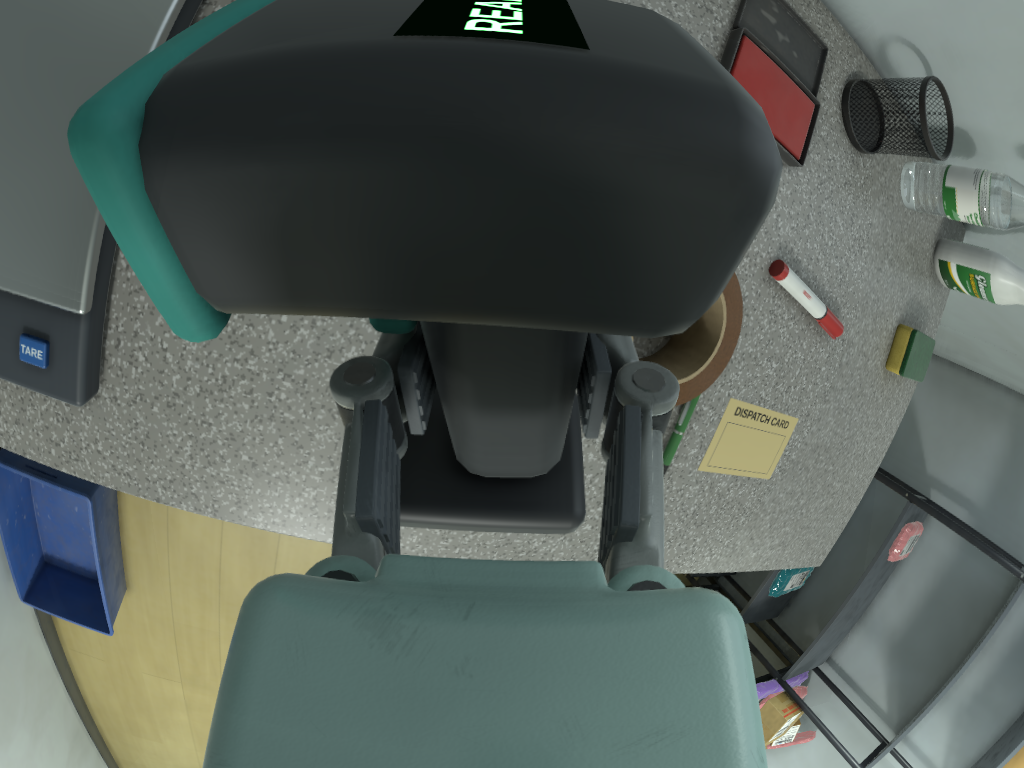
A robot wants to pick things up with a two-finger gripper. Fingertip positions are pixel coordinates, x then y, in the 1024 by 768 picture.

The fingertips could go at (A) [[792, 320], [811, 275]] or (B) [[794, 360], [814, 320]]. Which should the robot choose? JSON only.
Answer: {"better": "A", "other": "finger_hits_object"}

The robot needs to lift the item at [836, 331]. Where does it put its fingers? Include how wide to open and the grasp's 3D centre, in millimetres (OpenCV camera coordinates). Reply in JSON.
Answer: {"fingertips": [[798, 318], [813, 285]], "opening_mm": 37, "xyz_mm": [281, -79, 384]}

